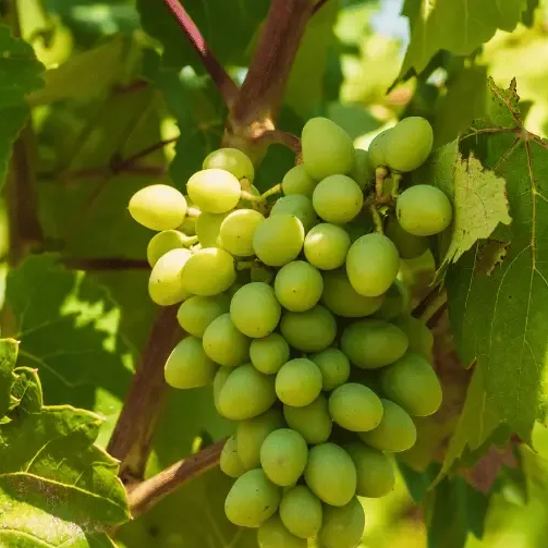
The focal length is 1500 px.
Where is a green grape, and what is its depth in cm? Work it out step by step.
Location: (374, 343)
Edge pixels: (341, 342), (408, 343)
Span in the image = √((408 − 341)² + (343 − 342)²) = 67 px
Real span ≈ 2.3 cm
Distance = focal length × real span ÷ span in the image = 1500 × 2.3 ÷ 67 = 51.5 cm
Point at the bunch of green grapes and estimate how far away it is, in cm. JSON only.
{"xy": [302, 324], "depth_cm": 51.5}
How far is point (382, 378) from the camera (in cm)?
53.1
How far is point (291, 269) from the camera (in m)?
0.51
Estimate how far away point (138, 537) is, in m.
0.70
